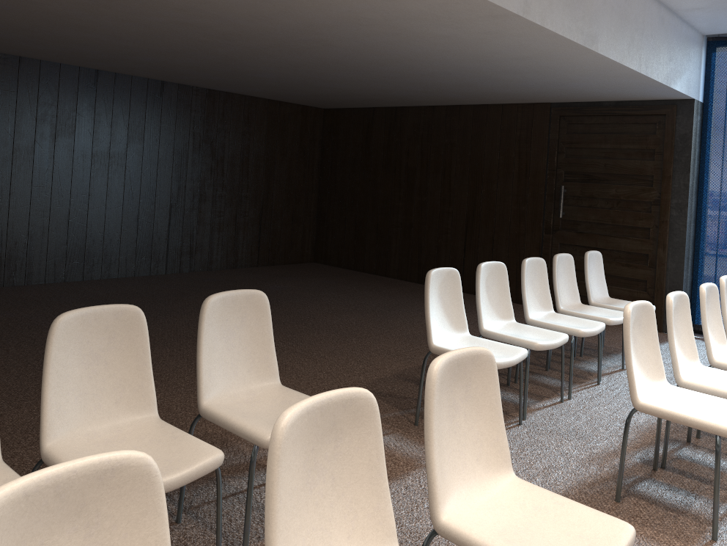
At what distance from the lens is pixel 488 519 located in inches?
79.7

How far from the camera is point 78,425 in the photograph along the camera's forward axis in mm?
2358

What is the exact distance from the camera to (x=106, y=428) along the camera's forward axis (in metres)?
2.42

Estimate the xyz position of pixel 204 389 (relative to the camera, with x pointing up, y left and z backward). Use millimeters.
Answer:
(-463, 648, -2720)

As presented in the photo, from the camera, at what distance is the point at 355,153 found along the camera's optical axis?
9.60 metres

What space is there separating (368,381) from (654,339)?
6.52ft

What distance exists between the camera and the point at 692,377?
3649 millimetres

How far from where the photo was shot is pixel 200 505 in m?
2.92

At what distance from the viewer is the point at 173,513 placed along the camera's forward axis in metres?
2.84

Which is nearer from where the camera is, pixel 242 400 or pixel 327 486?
pixel 327 486

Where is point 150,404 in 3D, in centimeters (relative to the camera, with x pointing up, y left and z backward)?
(-49, 81, -255)

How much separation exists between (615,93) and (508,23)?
309 cm

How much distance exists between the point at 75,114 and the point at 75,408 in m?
5.75

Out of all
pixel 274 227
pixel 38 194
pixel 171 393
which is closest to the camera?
pixel 171 393

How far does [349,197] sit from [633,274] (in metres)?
4.30

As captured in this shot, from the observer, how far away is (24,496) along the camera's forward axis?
114 centimetres

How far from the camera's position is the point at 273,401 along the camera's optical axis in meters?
2.86

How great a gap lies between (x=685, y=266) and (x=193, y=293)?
527 cm

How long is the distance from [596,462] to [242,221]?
652cm

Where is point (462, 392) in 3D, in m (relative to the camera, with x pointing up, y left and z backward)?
(-0.38, -0.32, -2.18)

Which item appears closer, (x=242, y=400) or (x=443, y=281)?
(x=242, y=400)

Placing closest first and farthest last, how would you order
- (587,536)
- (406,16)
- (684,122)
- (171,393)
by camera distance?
(587,536) < (406,16) < (171,393) < (684,122)

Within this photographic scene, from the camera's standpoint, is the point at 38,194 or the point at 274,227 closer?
the point at 38,194
